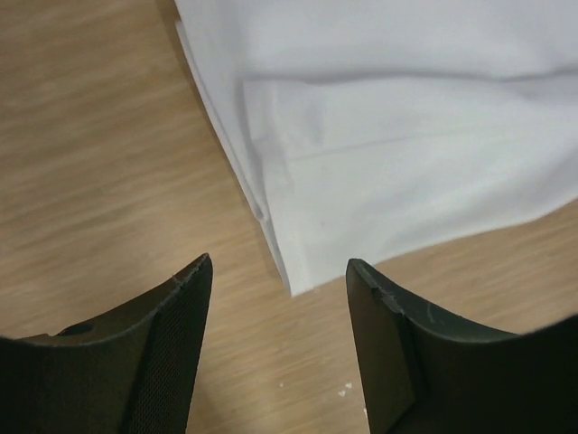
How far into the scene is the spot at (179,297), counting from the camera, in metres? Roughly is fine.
It's roughly 0.10m from the lens.
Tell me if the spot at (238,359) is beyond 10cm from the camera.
yes
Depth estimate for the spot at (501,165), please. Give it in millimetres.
Approximately 256mm.
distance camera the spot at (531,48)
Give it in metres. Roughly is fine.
The spot at (531,48) sits about 0.23m away.
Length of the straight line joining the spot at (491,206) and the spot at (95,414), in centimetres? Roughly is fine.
It comes to 28cm.
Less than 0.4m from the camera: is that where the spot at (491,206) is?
yes
